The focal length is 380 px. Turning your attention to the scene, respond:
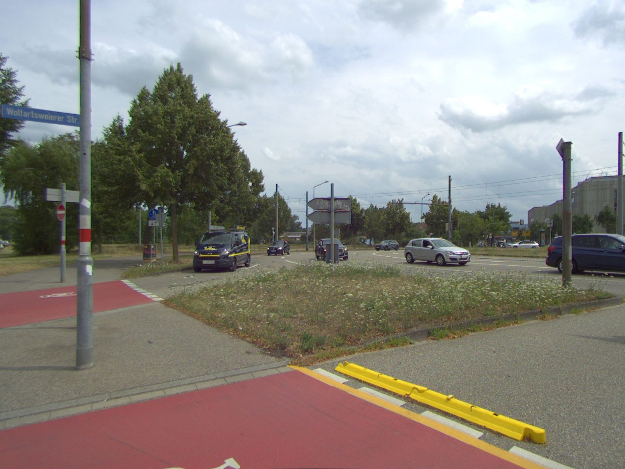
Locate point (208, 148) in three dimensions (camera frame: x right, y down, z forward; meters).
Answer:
(-5.93, -4.69, 21.93)

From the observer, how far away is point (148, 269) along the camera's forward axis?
17.4 metres

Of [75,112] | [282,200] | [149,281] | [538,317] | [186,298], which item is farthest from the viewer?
[282,200]

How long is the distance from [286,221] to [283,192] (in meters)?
4.85

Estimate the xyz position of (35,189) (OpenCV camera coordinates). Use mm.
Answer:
(-24150, -3764, 33966)

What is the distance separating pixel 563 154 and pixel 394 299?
6.06m

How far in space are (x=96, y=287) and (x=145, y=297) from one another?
3.32m

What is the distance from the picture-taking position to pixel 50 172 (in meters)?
34.1

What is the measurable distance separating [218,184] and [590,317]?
22.0 meters

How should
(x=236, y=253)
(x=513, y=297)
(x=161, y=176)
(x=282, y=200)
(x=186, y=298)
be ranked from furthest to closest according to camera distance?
1. (x=282, y=200)
2. (x=161, y=176)
3. (x=236, y=253)
4. (x=186, y=298)
5. (x=513, y=297)

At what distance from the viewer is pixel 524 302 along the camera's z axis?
7.39 m

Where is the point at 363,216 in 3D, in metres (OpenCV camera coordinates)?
(8.77, -2.96, 66.70)

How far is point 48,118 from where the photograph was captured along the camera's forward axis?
6322mm

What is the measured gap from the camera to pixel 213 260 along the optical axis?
18.5 metres

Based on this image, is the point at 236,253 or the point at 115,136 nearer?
the point at 236,253

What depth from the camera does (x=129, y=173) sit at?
21.4 m

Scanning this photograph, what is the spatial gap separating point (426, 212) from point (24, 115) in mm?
74595

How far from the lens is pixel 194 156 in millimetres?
22771

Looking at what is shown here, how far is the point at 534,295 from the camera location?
24.1ft

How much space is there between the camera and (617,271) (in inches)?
590

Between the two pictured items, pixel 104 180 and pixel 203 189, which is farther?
pixel 203 189

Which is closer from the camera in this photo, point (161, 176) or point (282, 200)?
point (161, 176)

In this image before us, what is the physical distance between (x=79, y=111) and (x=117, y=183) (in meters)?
18.9
